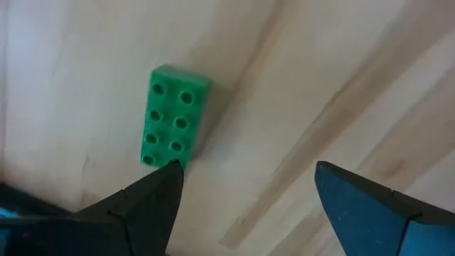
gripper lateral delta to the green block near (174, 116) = left by 0.040 m
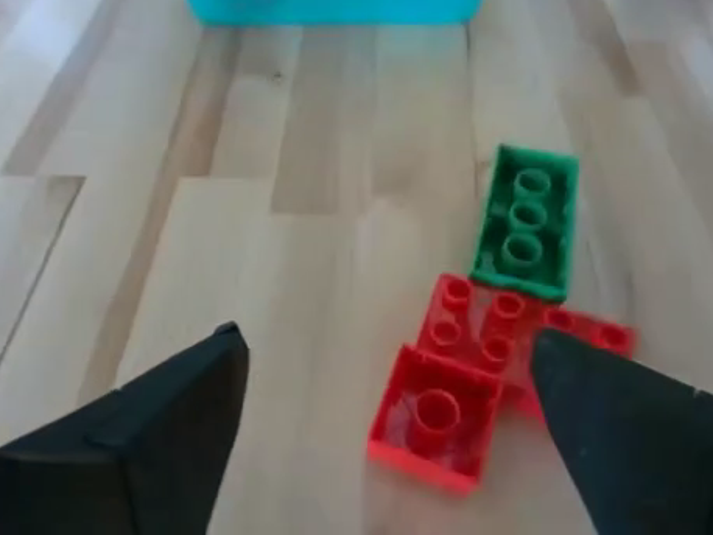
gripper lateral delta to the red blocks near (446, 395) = right by 0.019 m
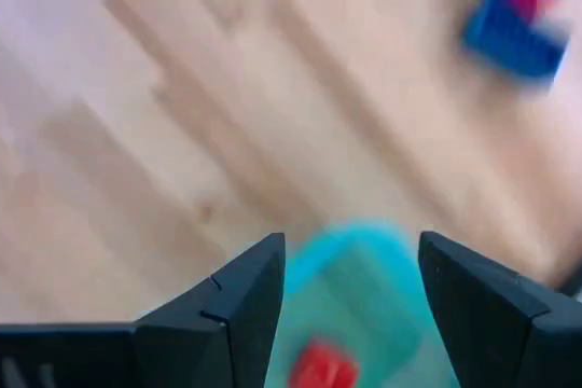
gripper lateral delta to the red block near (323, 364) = left by 0.013 m
